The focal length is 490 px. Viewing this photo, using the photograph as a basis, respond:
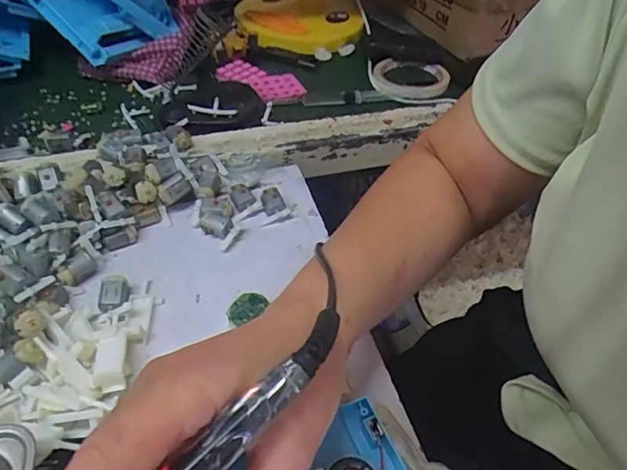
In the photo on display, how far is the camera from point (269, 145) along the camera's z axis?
51.2 cm

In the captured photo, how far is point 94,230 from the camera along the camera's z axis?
404 mm

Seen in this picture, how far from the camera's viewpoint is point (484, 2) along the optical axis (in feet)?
2.09

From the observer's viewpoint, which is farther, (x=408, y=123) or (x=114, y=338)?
(x=408, y=123)

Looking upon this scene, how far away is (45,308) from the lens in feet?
1.17

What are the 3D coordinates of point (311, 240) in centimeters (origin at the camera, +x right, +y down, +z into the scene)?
(-0.2, 0.5, 43.8)

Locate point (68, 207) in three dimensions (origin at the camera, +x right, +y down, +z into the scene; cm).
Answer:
(-20.5, -2.3, 40.9)

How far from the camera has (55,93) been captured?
594 mm

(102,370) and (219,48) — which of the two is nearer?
(102,370)

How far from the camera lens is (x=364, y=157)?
55.5cm

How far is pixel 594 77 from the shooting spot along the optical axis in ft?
0.86

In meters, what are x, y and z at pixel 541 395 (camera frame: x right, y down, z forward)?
(0.167, 0.118, 0.359)

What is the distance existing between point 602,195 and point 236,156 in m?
0.35

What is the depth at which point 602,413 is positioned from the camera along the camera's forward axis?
254mm

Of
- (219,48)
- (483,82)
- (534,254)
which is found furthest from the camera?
(219,48)

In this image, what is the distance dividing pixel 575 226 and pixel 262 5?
2.141 ft

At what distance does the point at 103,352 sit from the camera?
0.33 m

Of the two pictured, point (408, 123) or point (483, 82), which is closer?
point (483, 82)

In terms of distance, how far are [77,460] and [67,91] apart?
562 mm

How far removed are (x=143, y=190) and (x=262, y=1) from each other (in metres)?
0.48

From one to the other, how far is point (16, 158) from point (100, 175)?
12.2 centimetres

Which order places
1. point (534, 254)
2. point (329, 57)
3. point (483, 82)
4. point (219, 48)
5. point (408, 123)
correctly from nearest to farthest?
point (534, 254)
point (483, 82)
point (408, 123)
point (219, 48)
point (329, 57)

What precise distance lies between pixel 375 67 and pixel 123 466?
60.1 cm
